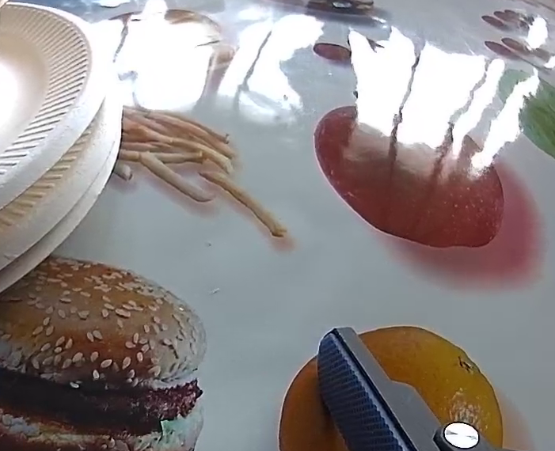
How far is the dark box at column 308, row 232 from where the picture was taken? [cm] No dark box in view.
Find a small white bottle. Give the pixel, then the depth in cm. Not in frame.
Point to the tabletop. column 388, row 111
